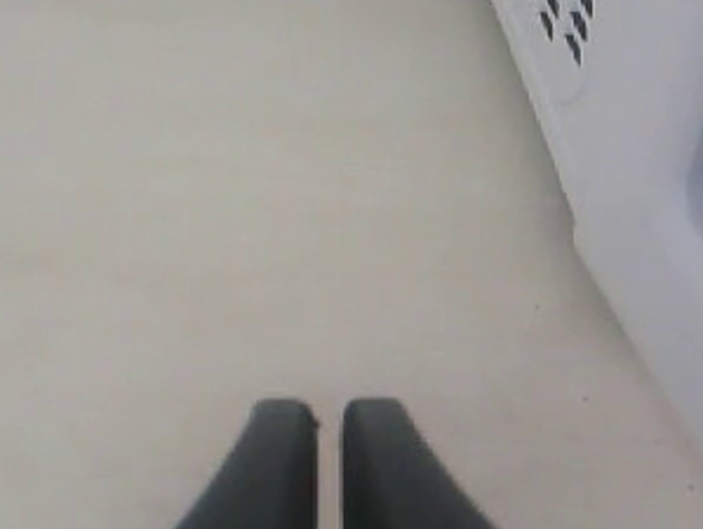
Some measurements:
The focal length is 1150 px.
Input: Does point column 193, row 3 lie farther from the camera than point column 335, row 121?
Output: yes
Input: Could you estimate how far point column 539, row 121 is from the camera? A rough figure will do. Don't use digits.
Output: fifty centimetres
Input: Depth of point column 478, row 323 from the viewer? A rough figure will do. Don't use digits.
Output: forty-two centimetres
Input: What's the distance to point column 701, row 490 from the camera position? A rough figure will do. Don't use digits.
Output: thirty-seven centimetres
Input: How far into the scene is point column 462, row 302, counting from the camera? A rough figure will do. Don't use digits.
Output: forty-three centimetres
